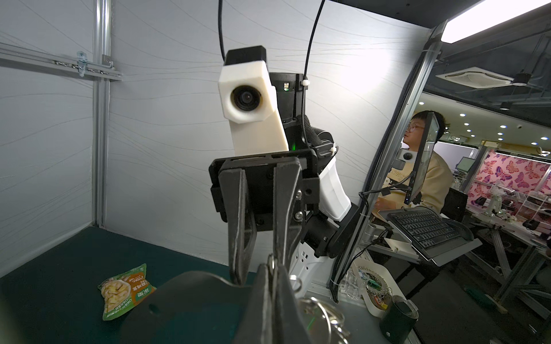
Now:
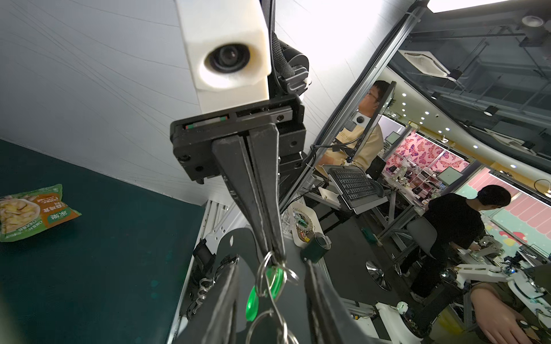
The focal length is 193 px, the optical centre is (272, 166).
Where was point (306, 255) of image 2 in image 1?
[390, 329]
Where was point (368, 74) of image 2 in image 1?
[401, 112]
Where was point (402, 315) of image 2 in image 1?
out of view
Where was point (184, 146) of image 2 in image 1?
moved
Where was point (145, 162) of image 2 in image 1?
[207, 234]
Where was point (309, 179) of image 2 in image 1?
[368, 229]
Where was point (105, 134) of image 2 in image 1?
[177, 215]
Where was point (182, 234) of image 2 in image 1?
[243, 306]
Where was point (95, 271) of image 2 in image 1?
out of view
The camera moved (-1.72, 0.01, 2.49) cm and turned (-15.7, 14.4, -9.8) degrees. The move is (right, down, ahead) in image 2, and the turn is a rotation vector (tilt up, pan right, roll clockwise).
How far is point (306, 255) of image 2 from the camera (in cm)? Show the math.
Same point in image 1: (390, 329)
Lens distortion: small, but non-square pixels can throw off triangulation
Depth by eye ≈ 81.9 cm
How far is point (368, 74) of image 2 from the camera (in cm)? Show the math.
Same point in image 1: (401, 112)
Lens distortion: small, but non-square pixels can throw off triangulation
Depth by eye ≈ 61.6 cm
